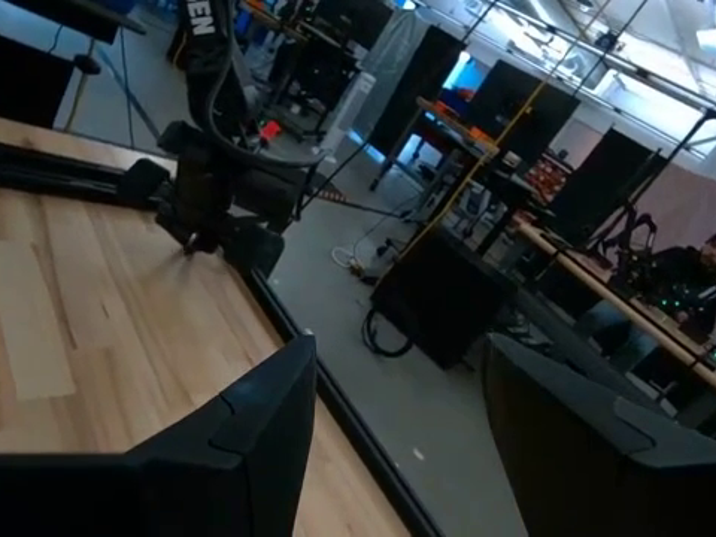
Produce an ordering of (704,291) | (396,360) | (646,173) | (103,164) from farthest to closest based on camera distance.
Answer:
(646,173)
(704,291)
(396,360)
(103,164)

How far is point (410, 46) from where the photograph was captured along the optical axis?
4597 mm

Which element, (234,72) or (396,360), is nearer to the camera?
(234,72)

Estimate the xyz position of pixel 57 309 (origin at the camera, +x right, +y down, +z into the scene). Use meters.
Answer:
(-0.286, 0.039, 0.454)

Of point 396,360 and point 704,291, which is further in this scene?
point 704,291

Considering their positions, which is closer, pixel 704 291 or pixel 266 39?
pixel 704 291

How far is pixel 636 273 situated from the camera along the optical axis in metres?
2.811

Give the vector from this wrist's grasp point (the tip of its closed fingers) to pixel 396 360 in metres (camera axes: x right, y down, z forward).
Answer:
(0.181, 0.444, 2.340)

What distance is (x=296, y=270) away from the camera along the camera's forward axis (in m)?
2.635

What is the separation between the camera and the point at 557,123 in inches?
104.46

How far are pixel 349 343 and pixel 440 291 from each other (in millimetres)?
570

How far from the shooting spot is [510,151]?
2766mm

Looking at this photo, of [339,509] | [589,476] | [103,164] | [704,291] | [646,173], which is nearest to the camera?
[589,476]

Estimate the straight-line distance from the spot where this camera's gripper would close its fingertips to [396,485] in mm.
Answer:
432

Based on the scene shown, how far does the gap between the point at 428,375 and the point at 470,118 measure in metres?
1.660

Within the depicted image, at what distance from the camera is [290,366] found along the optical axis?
8.6 centimetres

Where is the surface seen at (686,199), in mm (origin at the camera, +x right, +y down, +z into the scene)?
(2197, -463, 3229)

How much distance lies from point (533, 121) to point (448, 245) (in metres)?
0.879

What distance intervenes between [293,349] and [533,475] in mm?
48

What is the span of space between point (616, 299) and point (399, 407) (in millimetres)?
1180

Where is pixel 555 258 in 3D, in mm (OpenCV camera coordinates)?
(1026, -50, 2522)

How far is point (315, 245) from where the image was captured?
3023mm

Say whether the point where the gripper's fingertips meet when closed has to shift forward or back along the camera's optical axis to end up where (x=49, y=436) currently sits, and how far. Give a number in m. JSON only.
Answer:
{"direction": "forward", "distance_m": 0.247}

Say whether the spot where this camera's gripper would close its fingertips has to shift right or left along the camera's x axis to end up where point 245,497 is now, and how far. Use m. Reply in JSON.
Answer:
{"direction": "left", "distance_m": 0.024}

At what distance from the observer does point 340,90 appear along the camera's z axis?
4668 mm

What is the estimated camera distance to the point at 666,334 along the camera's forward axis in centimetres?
223.5

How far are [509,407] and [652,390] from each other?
128.74 inches
